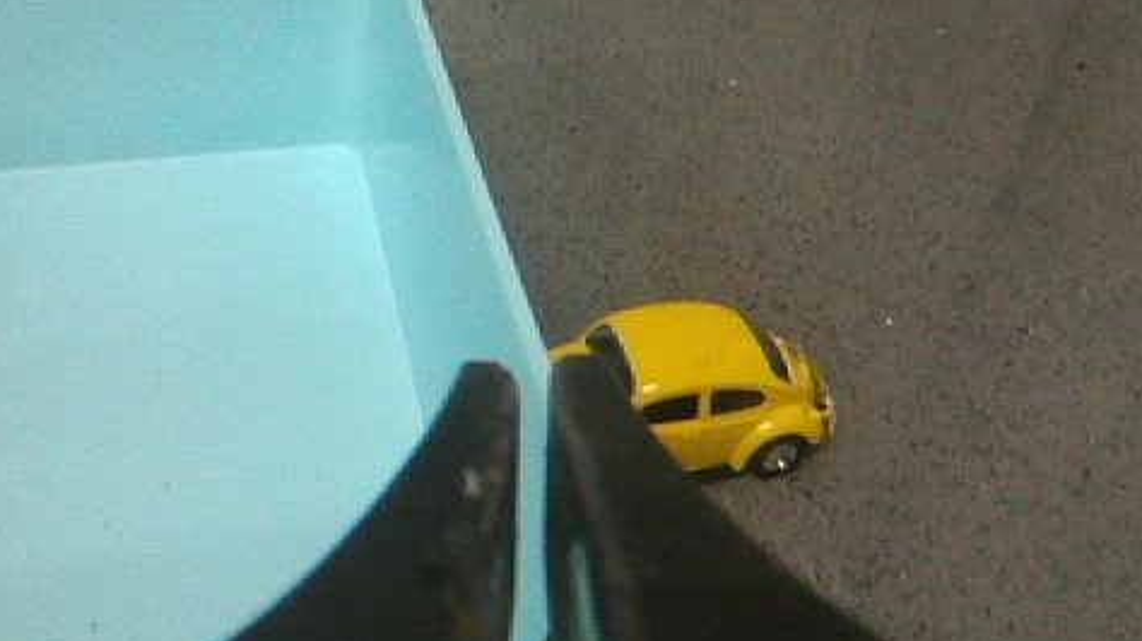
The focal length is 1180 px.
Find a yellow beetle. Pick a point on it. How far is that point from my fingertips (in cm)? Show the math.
Where the fingertips would meet: at (524, 501), depth ≈ 11.6 cm
Yellow beetle: at (728, 393), depth ≈ 34.5 cm
Ahead = object depth − fingertip depth = 34.5 − 11.6 = 22.9 cm
Right of the fingertips ≈ 5.8 cm
Down from the fingertips ≈ 3.4 cm
Distance = √(ahead² + right² + down²) = √(22.9² + 5.8² + 3.4²) = 23.9 cm
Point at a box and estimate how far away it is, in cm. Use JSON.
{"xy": [133, 261], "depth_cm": 41.3}
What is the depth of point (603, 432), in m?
0.096
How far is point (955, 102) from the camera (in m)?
0.552
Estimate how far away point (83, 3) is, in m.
0.411
